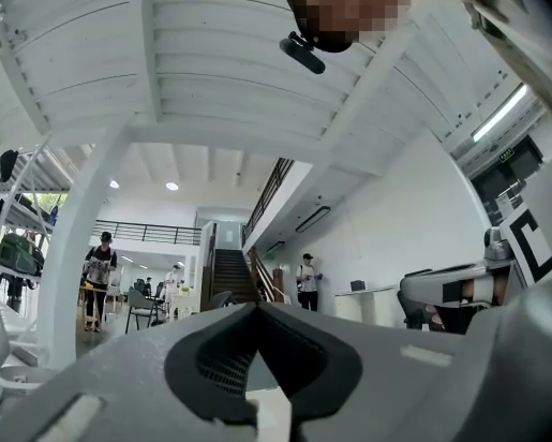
distance camera to pixel (213, 98) ... 133 centimeters
pixel (243, 89) compared to pixel (132, 180), nearer ... pixel (243, 89)
pixel (255, 163) distance from viewpoint ... 619 centimeters
pixel (252, 106) depth from viewpoint ... 149 centimeters
pixel (237, 90) distance from lens ... 130 centimeters
